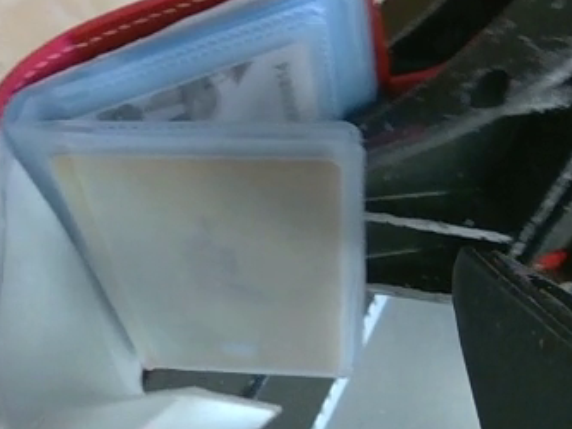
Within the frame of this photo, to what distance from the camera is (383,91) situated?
0.16 m

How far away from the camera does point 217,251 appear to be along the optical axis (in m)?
0.15

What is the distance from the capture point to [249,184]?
0.446 ft

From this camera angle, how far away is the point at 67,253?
145 millimetres

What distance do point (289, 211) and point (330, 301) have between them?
0.03m

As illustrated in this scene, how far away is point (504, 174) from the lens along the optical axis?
173mm

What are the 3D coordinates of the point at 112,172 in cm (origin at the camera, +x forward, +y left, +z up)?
(13.3, 3.1, 0.8)

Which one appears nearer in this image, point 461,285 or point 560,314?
point 560,314

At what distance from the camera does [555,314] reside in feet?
0.37

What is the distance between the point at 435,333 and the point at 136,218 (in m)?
0.45

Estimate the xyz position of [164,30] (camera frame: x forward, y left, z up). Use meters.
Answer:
(0.138, 0.023, 0.035)

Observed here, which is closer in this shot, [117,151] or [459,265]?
[117,151]

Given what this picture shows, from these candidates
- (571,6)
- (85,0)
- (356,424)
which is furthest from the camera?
(356,424)

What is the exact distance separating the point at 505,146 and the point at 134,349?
0.318 ft

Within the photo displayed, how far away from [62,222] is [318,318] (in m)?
0.06

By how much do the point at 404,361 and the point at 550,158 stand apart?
14.69 inches

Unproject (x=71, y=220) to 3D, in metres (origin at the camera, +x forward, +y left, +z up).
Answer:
(0.141, 0.041, -0.001)

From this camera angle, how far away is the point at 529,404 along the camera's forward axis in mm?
117

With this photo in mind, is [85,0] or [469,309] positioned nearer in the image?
[469,309]

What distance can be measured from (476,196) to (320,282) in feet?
0.15

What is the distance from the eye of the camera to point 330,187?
0.14m

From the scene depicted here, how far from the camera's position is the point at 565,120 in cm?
15.6

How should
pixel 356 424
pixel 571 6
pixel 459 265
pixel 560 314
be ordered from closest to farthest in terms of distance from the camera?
1. pixel 560 314
2. pixel 571 6
3. pixel 459 265
4. pixel 356 424
